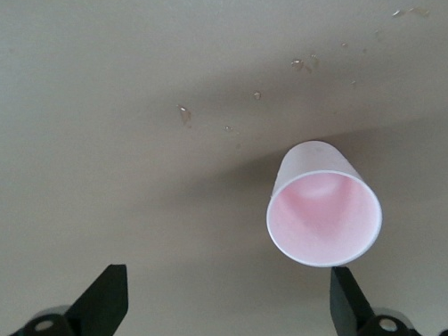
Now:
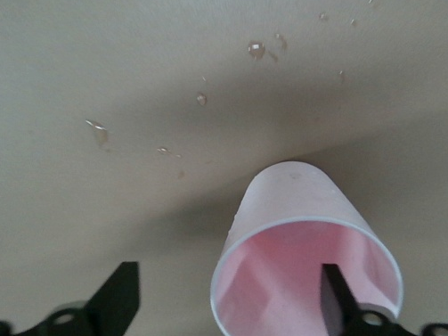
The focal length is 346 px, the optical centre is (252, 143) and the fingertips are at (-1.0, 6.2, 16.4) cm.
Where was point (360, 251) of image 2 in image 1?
[355, 194]
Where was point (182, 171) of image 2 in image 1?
[239, 144]
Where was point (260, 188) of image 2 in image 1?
[294, 156]
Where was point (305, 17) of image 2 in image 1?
[331, 44]
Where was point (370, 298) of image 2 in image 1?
[358, 224]
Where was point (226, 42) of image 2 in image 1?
[276, 57]
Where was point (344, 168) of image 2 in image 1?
[353, 148]
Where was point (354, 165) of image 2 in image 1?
[360, 146]
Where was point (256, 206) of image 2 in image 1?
[292, 166]
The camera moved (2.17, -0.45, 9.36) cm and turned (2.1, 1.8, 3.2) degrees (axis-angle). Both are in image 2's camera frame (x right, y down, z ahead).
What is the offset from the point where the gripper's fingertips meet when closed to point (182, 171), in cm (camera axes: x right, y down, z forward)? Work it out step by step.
Match in image 1: (239, 144)
Lens distortion: small
With the camera's turn undone = (239, 144) rotated by (-2.1, -1.8, -3.2) degrees = (229, 158)
Parallax in x = 229 - 182 = 47 px
Pixels from centre = 229 - 252 = -23 px
Depth = (focal length * move right - pixels from centre * move ahead) / parallax = (346 * 2.17 - (-23) * 9.36) / 47 = (750.82 - (-215.28)) / 47 = 966.1 / 47 = 20.6 cm
Right of the camera = (x - centre x) * depth / focal length = (182 - 252) * 20.6 / 346 = -4.2 cm
Down from the camera = (y - centre y) * depth / focal length = (171 - 143) * 20.6 / 346 = 1.7 cm
From the fingertips = (right, down, depth) - fingertips = (-4.2, 1.7, 20.6) - (-1.0, 6.2, 16.4) = (-3.2, -4.5, 4.2) cm
Between the fingers? no
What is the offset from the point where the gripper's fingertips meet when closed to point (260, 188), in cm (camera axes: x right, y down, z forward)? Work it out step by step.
Match in image 1: (294, 156)
Lens distortion: small
With the camera's turn undone = (294, 156) rotated by (-2.1, -1.8, -3.2) degrees = (284, 167)
Parallax in x = 284 - 260 = 24 px
Pixels from centre = 284 - 252 = 32 px
Depth = (focal length * move right - pixels from centre * move ahead) / parallax = (346 * 2.17 - 32 * 9.36) / 24 = (750.82 - 299.52) / 24 = 451.3 / 24 = 18.8 cm
Right of the camera = (x - centre x) * depth / focal length = (260 - 252) * 18.8 / 346 = 0.4 cm
Down from the camera = (y - centre y) * depth / focal length = (188 - 143) * 18.8 / 346 = 2.4 cm
From the fingertips = (right, down, depth) - fingertips = (0.4, 2.4, 18.8) - (-1.0, 6.2, 16.4) = (1.4, -3.8, 2.4) cm
Between the fingers? no
